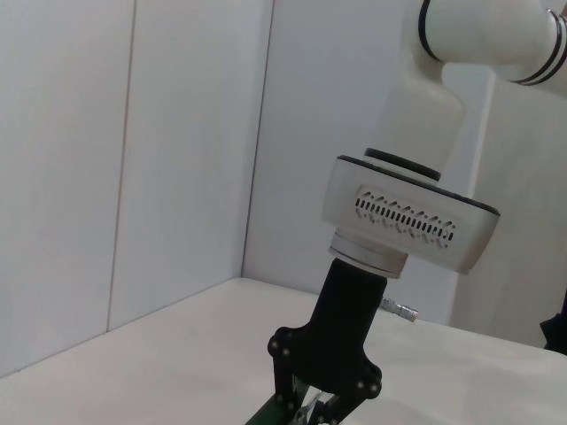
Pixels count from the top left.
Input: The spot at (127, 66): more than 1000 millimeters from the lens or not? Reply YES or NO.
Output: NO
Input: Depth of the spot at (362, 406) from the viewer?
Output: 596 millimeters
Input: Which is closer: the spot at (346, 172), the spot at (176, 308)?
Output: the spot at (346, 172)
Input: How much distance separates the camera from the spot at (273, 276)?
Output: 1020 millimeters
